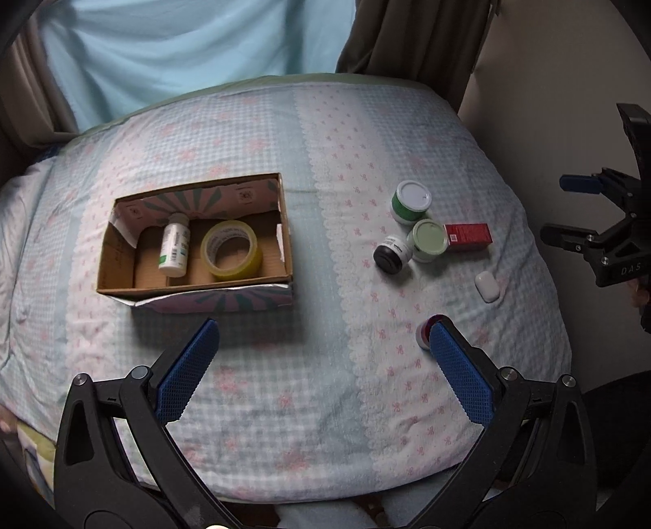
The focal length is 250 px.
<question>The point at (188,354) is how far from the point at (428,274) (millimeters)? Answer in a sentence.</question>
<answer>The segment joining the point at (428,274) and the point at (188,354) has a length of 409 millimetres.</answer>
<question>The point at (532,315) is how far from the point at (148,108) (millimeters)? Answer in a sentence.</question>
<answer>The segment joining the point at (148,108) and the point at (532,315) has a length of 1209 millimetres.</answer>
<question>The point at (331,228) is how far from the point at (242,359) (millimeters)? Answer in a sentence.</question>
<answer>The segment joining the point at (242,359) and the point at (331,228) has a length of 266 millimetres.</answer>
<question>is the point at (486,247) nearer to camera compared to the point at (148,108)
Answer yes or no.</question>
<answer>Yes.</answer>
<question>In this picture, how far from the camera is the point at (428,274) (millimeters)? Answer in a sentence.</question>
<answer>The picture puts the point at (428,274) at a depth of 415 millimetres.</answer>
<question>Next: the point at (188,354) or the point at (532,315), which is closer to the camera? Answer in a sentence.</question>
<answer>Weighing the point at (188,354) against the point at (532,315) for camera distance, the nearer is the point at (188,354).</answer>
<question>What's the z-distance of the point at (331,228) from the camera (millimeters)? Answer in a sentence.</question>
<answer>From the lens, the point at (331,228) is about 440 millimetres away.</answer>
